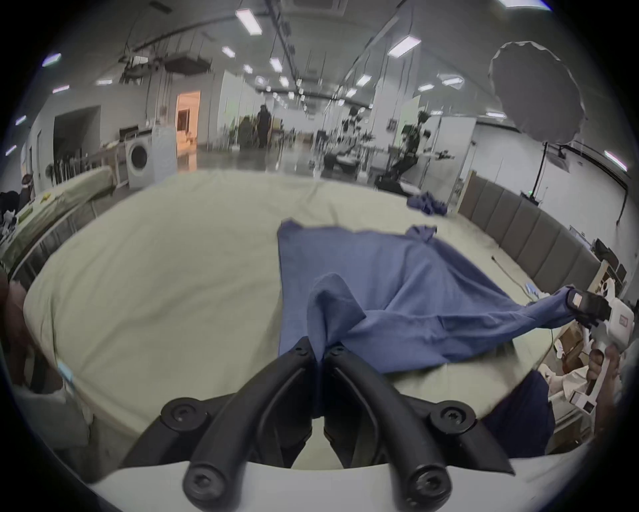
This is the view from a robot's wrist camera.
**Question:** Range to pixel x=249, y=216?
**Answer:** approx. 50.1 cm

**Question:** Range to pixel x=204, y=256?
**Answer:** approx. 33.1 cm

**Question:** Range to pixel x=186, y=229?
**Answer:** approx. 39.5 cm

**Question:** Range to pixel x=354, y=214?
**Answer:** approx. 65.5 cm

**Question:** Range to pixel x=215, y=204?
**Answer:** approx. 53.9 cm

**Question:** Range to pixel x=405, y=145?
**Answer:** approx. 241.8 cm

